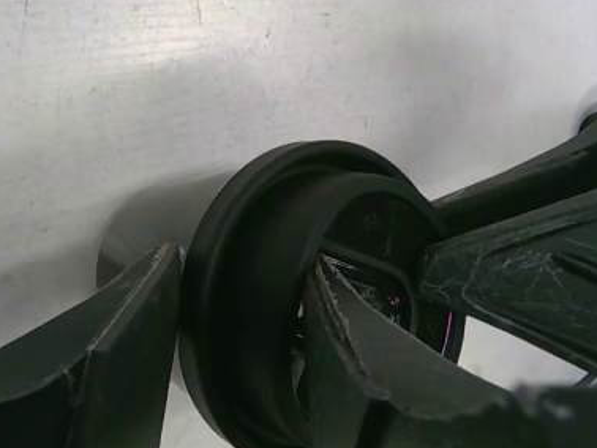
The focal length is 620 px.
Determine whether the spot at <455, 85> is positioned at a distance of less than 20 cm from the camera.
no
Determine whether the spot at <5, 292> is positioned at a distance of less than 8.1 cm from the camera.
no
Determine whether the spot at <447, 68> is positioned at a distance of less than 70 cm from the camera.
yes
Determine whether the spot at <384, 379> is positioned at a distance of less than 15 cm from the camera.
yes
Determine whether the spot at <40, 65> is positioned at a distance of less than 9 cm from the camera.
no
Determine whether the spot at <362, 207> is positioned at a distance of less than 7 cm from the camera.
no
